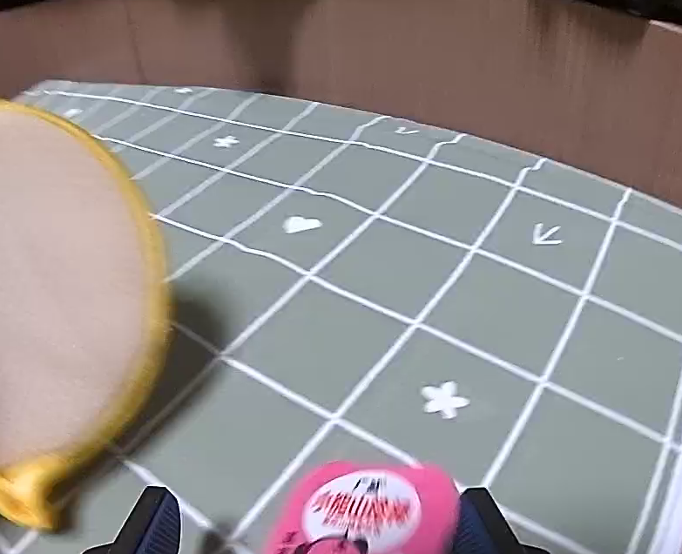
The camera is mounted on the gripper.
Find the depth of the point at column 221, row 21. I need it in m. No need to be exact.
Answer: 0.35 metres
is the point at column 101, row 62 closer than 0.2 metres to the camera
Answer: nope
